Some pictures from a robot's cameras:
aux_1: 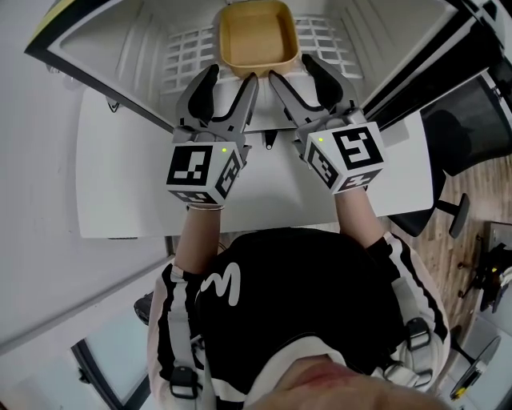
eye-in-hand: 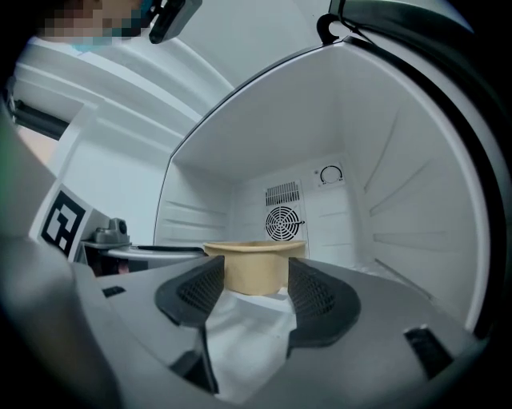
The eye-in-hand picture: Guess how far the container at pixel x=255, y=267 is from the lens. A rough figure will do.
Somewhere near 9 cm.
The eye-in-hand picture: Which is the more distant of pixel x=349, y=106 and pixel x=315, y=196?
Looks like pixel x=315, y=196.
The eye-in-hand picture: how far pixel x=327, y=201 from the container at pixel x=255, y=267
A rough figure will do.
It's about 21 cm.
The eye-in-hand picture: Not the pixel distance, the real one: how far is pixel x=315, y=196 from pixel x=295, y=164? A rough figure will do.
9 cm
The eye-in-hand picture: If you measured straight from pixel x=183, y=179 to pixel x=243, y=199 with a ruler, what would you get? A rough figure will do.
approx 18 cm
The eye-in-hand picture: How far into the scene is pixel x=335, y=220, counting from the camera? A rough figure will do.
Somewhere near 21 cm.
